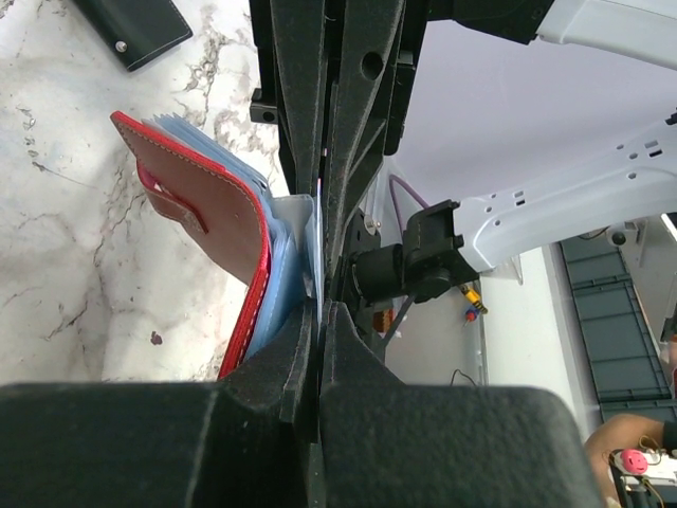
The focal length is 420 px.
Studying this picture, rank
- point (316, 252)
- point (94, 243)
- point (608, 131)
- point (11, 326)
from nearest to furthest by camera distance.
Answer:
1. point (316, 252)
2. point (11, 326)
3. point (94, 243)
4. point (608, 131)

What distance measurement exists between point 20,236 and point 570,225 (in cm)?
39.6

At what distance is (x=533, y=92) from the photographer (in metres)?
0.610

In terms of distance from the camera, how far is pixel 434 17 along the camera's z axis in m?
0.209

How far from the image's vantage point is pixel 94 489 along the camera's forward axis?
0.094 ft

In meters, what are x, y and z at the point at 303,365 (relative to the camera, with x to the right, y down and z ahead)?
(-0.008, 0.022, 0.087)

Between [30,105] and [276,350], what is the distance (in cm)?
24.4

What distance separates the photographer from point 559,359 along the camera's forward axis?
209.4 centimetres

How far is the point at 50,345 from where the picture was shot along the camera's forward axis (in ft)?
0.711

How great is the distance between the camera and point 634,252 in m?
0.818

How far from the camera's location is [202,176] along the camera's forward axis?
0.145 meters

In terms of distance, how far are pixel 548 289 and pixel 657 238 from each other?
1.855 metres

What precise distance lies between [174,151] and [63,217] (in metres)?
0.140

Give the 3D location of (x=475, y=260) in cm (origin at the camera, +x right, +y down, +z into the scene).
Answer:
(12.9, 0.2, 40.1)

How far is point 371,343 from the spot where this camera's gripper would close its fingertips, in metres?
0.361

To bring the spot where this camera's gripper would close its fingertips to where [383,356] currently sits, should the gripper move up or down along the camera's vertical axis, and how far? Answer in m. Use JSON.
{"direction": "down", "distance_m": 0.103}

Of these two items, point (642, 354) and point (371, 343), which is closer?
point (371, 343)

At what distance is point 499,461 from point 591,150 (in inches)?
30.56

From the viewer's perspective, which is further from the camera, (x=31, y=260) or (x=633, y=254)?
(x=633, y=254)

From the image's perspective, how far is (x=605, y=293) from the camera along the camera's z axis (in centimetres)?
222.0

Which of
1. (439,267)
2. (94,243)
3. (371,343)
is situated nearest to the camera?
(94,243)

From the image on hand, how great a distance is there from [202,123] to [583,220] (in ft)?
1.105

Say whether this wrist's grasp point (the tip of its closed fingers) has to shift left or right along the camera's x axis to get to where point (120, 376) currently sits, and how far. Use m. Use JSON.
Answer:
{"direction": "left", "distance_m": 0.125}

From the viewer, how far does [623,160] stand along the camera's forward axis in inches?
13.02

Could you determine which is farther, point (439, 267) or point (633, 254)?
point (633, 254)

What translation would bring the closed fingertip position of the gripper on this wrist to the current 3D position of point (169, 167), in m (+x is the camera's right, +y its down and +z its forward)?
(-0.058, -0.053, 0.005)

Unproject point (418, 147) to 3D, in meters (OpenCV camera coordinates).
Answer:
(0.131, -0.191, 0.711)
